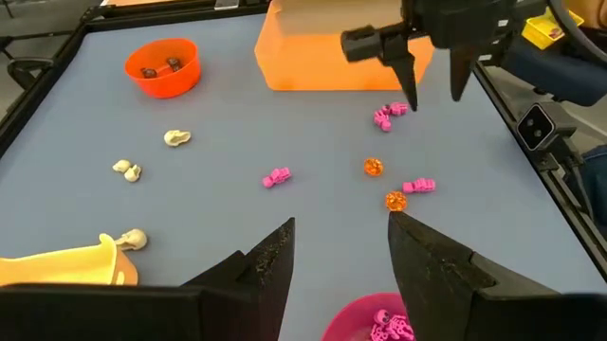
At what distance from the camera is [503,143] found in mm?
390

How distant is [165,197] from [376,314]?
0.907ft

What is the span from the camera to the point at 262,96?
0.481m

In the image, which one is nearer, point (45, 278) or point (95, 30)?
point (45, 278)

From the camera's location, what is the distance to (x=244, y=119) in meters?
0.451

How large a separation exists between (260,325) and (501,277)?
0.050m

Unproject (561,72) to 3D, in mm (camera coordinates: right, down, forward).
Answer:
(818, -326, 976)

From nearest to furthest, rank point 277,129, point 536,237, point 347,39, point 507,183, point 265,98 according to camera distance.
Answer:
point 347,39
point 536,237
point 507,183
point 277,129
point 265,98

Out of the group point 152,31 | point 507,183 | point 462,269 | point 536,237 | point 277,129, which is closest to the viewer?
point 462,269

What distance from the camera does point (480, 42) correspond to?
242mm

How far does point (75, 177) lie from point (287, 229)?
0.441 m

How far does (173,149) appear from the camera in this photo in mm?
427

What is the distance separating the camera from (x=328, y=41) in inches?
22.04

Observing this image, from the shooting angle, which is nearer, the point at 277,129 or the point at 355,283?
the point at 355,283

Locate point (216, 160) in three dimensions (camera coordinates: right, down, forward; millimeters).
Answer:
(-119, -17, 407)

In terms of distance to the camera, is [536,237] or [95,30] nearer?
[536,237]

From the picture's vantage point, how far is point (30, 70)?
1.820 feet

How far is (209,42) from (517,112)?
0.536 meters

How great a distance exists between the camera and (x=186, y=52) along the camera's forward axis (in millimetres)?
528

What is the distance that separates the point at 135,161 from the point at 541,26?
4.284ft

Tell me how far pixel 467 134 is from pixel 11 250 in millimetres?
570

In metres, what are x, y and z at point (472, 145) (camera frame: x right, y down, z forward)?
(0.213, -0.036, 0.391)

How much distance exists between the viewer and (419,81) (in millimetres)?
474
